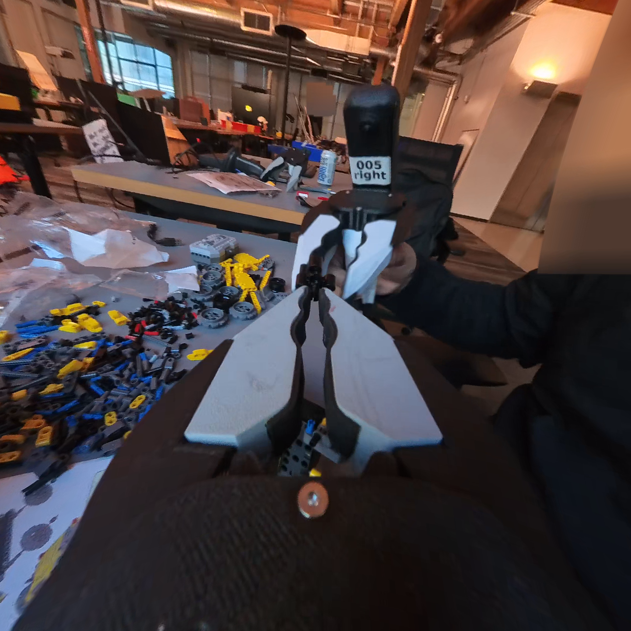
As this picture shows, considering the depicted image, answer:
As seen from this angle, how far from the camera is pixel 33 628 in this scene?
3.9cm

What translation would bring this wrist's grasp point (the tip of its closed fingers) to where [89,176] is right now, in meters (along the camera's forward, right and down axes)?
(0.519, -0.573, -0.336)

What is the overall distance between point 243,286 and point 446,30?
6995 mm

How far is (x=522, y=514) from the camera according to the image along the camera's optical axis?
0.051m

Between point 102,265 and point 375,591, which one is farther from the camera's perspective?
point 102,265

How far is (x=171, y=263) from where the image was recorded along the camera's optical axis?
503 mm

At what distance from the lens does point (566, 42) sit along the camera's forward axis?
386.4 cm

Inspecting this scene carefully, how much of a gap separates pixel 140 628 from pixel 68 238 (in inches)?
19.06

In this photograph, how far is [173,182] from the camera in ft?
2.303

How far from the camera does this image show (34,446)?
0.689 feet

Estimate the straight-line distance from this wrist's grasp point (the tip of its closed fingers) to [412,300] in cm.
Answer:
24.8

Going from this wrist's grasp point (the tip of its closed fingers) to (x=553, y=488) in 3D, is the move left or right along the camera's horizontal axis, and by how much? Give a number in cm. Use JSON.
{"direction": "right", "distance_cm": 17.6}

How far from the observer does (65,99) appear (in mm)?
4267

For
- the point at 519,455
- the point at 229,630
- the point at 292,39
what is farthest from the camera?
the point at 292,39

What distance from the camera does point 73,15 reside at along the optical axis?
4.743 m

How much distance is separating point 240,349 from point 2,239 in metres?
0.515

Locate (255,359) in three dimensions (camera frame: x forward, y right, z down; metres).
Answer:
(0.086, -0.020, 0.014)

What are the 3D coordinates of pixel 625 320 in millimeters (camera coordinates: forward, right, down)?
(213, 249, 4)

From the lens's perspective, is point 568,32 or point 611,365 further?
point 568,32

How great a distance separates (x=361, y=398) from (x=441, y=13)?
718.0 cm

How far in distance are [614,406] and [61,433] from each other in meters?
0.435

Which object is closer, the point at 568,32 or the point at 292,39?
the point at 292,39

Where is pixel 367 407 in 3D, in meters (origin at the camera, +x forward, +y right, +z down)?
(0.072, 0.014, 0.025)

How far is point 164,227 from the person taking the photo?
652 millimetres

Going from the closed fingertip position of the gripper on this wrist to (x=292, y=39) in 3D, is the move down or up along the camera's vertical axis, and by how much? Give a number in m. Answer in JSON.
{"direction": "up", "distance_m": 3.409}

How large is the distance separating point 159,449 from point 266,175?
3.116 ft

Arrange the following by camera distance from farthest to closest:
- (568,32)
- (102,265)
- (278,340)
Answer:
(568,32), (102,265), (278,340)
